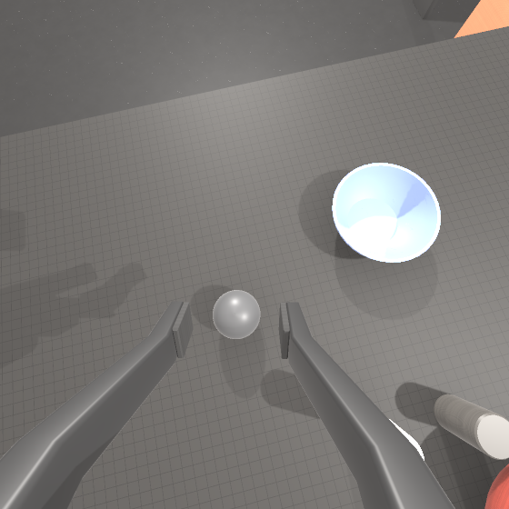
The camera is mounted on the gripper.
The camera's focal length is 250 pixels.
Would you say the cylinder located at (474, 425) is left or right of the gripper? right
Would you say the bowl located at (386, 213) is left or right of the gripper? right
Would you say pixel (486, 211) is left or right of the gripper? right
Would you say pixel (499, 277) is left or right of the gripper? right
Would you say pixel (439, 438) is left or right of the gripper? right
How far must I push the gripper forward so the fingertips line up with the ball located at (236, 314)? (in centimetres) 7.7 centimetres
